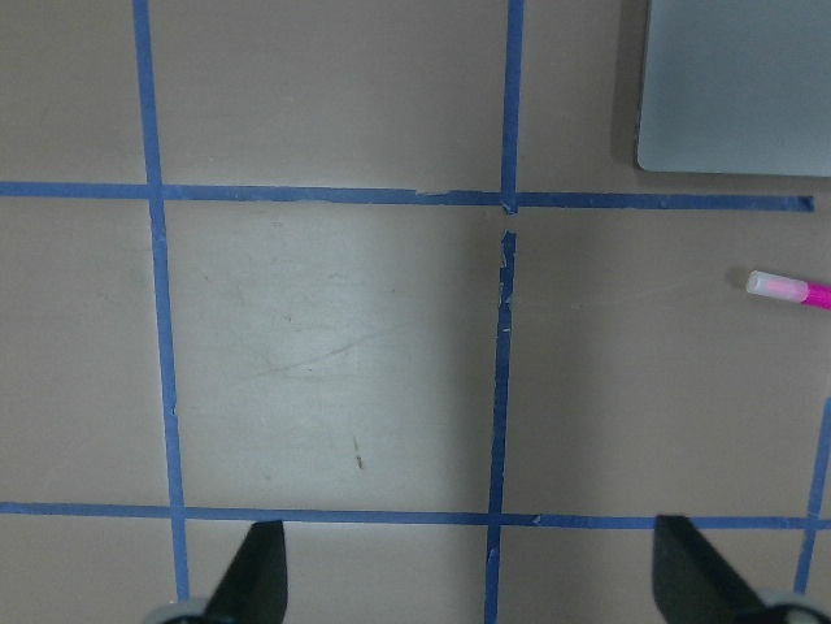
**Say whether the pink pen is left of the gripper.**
No

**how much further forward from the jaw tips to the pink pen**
Approximately 0.259 metres

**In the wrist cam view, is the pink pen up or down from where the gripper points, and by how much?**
Up by 0.049 metres

